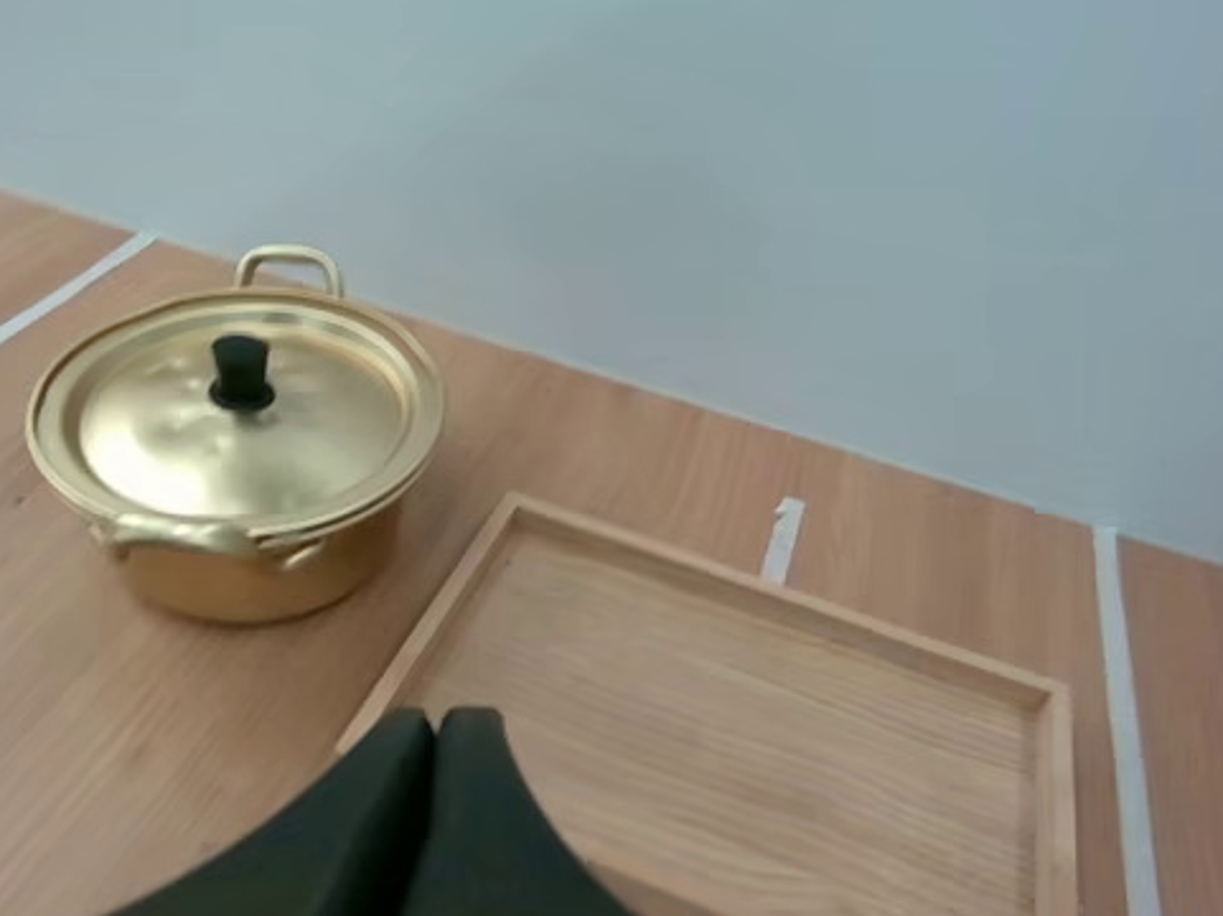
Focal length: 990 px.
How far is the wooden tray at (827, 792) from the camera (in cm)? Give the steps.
Real size ≈ 25.9 cm
Opposite edges: (419, 624), (1076, 897)
Size in the image = √((1076 − 419)² + (897 − 624)²) = 711 px
Distance from the camera = focal length × real size / size in the image = 990 × 25.9 / 711 = 36.1 cm
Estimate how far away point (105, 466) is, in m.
0.38
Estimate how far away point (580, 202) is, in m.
0.53
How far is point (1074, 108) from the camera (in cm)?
41.8
